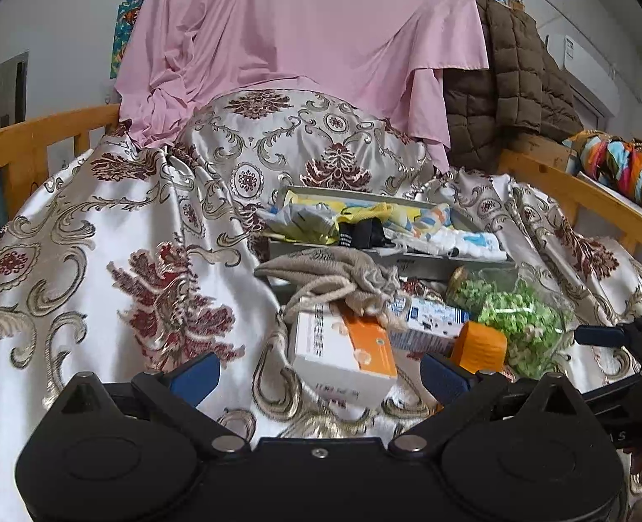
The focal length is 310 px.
The grey tray at (441, 266) to the point at (477, 138), how far (mm)? Answer in JSON.
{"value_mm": 632}

Say the depth of the grey tray at (441, 266). Give it in mm. Answer in JSON.
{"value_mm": 374}

Which lies at a shorter distance from the camera: the point at (297, 134) or the point at (477, 138)? Answer in JSON.
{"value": "point at (297, 134)"}

How far is the point at (277, 155) from where the picture was taken (mm)? Answer in JSON.
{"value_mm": 599}

Give the depth of the point at (186, 122) relative to the camera. Give it in mm. Answer in JSON.
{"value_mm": 696}

Distance between the point at (468, 189) and the point at (277, 155) please
Give it in mm. Answer in JSON.
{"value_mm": 478}

Depth reading at the point at (468, 189) (mm)? Answer in JSON.
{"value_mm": 719}

